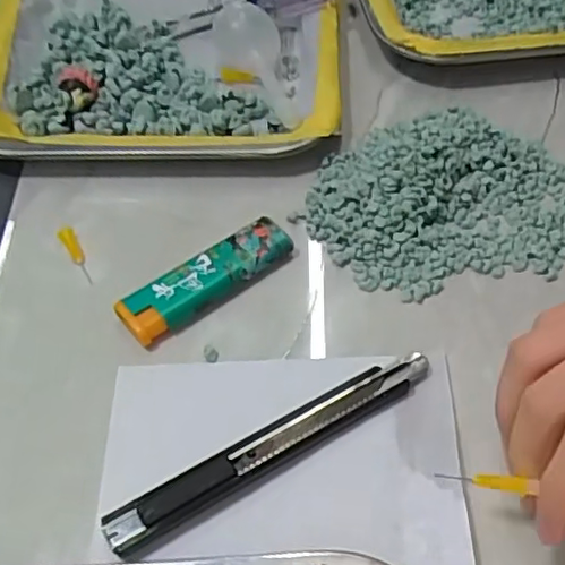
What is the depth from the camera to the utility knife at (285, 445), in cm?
26.3
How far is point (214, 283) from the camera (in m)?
0.299
